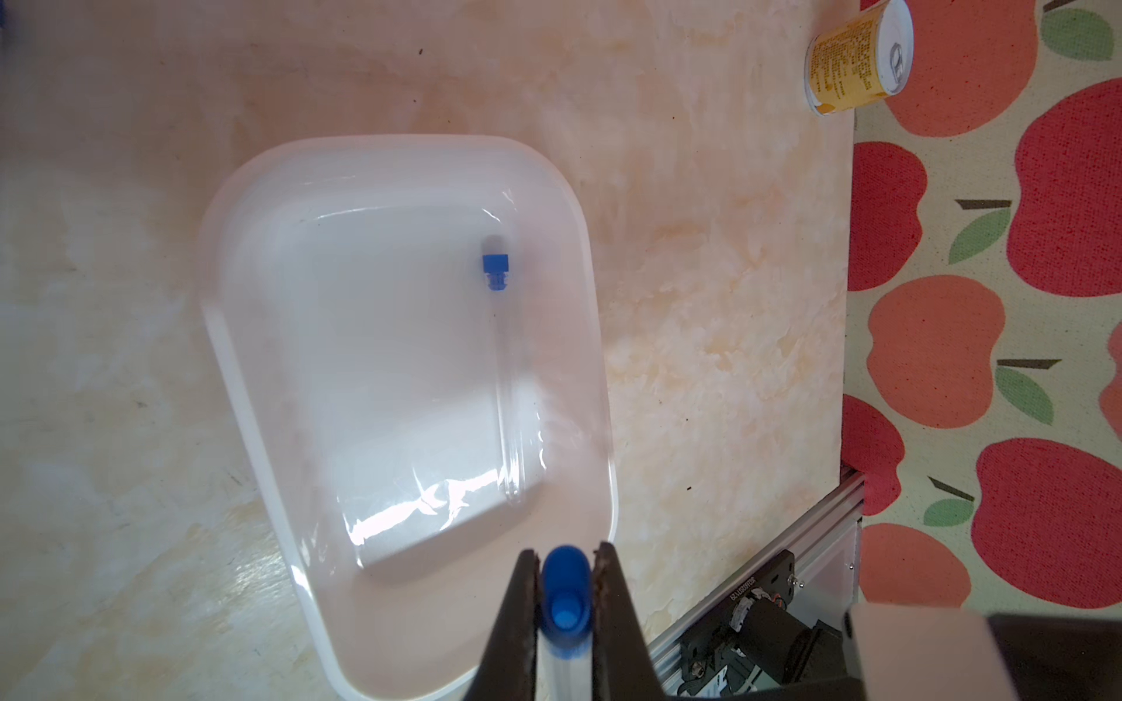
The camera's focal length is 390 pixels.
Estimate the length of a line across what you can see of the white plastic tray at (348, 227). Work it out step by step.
Real size ≈ 16.5 cm
Edge pixels: (243, 435), (605, 389)
Size in the image = √((605 − 243)² + (435 − 389)²) = 365 px
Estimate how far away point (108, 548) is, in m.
0.175
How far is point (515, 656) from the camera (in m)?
0.065
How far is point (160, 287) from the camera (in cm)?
17.3
